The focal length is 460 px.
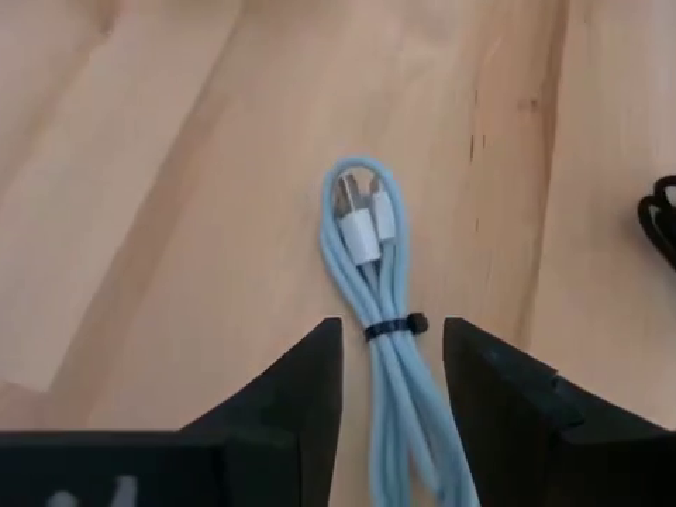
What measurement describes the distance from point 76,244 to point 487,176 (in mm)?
144

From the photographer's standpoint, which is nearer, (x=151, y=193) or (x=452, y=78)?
(x=151, y=193)

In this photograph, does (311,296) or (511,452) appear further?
(311,296)

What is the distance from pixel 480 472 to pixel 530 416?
0.03 metres

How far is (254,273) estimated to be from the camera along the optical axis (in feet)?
0.49

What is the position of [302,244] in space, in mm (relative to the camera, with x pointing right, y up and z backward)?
(-12, 3, -155)

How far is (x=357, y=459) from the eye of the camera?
5.11 inches

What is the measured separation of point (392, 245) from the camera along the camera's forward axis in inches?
5.88

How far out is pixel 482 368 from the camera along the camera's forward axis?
81mm

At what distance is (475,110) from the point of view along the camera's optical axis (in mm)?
180

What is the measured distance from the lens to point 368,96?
0.18 meters

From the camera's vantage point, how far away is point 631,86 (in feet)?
0.62

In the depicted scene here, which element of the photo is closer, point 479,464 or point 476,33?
point 479,464

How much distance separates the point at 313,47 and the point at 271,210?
0.253ft

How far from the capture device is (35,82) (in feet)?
0.57

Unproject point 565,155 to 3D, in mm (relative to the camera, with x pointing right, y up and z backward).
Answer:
(89, 38, -173)

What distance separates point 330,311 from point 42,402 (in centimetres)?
8.6
